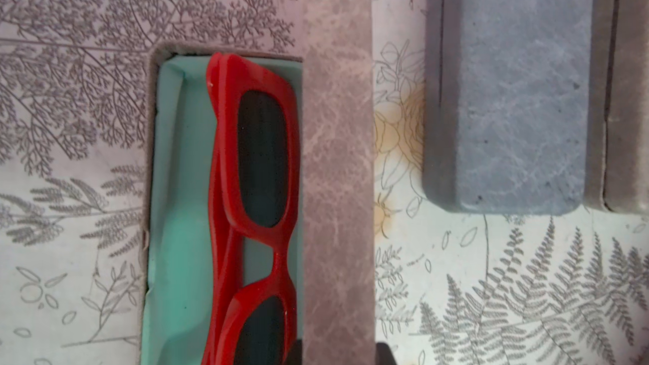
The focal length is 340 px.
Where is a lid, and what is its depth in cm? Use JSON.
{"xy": [337, 164], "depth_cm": 7.9}
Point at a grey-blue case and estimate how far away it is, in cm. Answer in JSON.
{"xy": [517, 34], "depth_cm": 14.5}
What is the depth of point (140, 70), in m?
0.150
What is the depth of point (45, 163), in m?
0.144
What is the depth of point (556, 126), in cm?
14.9
